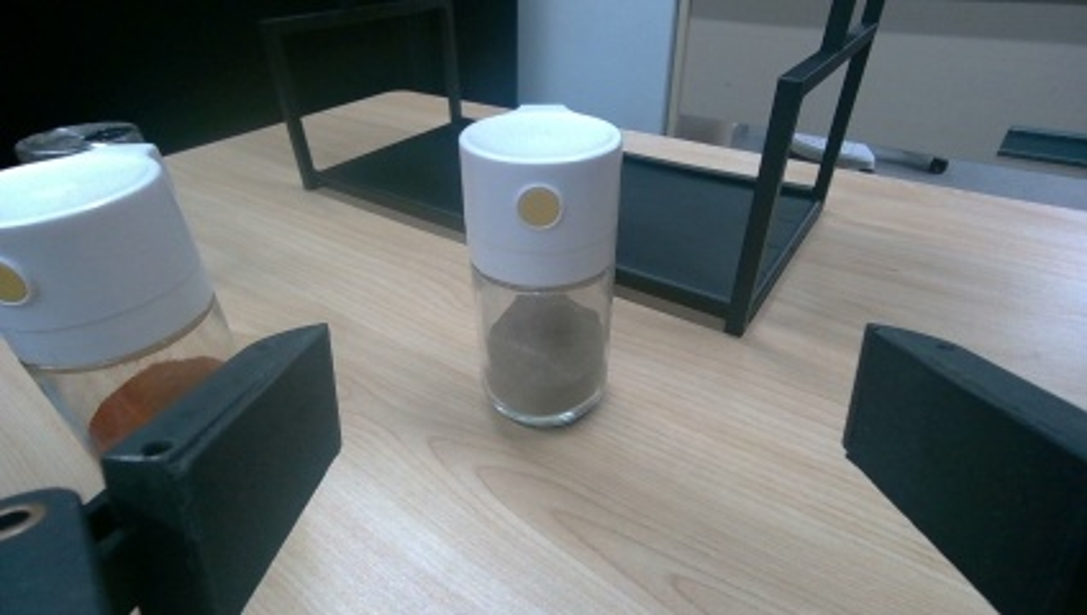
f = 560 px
Toward which side of the image, left or right, must the white flip cap at (103, 278) move to be horizontally centred?
1. left 2. right
2
With respect to the white flip cap at (103, 278), what is the relative position of the spice jar at (542, 152) along the camera's left/right, up/down and forward/back axes?
1. 14 centimetres left, 5 centimetres up, 3 centimetres forward 2. 14 centimetres right, 5 centimetres down, 3 centimetres forward 3. 14 centimetres left, 5 centimetres down, 3 centimetres forward 4. 14 centimetres right, 5 centimetres up, 3 centimetres forward
4
Is a gripper opening of 2.6 centimetres wide enough to fit around the spice jar?
1. No 2. Yes
1
